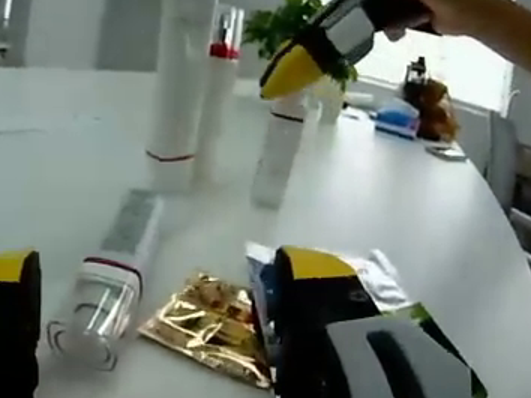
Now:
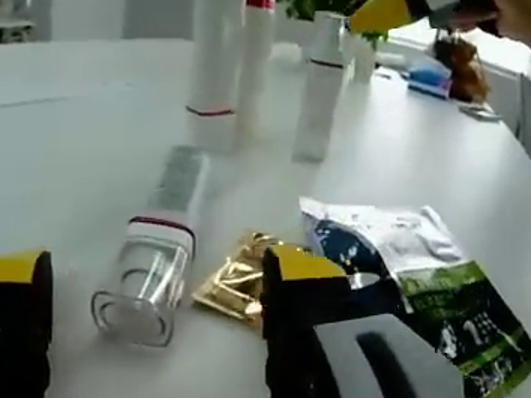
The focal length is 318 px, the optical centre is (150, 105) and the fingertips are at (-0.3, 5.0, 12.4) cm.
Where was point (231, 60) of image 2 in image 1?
[192, 108]
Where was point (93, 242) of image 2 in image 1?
[51, 275]
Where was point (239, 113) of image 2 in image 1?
[197, 157]
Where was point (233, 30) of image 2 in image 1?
[196, 81]
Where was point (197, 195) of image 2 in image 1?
[147, 238]
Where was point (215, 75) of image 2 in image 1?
[175, 122]
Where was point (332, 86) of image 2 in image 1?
[291, 137]
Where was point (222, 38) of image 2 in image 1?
[184, 87]
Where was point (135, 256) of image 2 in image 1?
[86, 292]
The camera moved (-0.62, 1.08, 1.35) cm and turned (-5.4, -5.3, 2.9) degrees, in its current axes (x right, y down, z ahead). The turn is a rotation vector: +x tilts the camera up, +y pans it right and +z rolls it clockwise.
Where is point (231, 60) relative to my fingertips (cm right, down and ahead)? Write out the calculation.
In image 1: (192, 108)
Lens distortion: too large to triangulate
Estimated depth ≈ 23.3 cm
Right of the camera ≈ 6.2 cm
Down from the camera ≈ -3.4 cm
From the fingertips = (right, down, depth) - fingertips = (6.2, -3.4, 23.3) - (-0.3, 5.0, 12.4) = (6.5, -8.4, 10.9) cm
Between the fingers? no
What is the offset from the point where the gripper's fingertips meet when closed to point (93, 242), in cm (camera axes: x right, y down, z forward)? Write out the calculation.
In image 1: (51, 275)
Lens distortion: too large to triangulate
Estimated depth ≈ 13.9 cm
Right of the camera ≈ -2.7 cm
Down from the camera ≈ 6.5 cm
From the fingertips = (right, down, depth) - fingertips = (-2.7, 6.5, 13.9) - (-0.3, 5.0, 12.4) = (-2.4, 1.5, 1.5) cm
Between the fingers? maybe
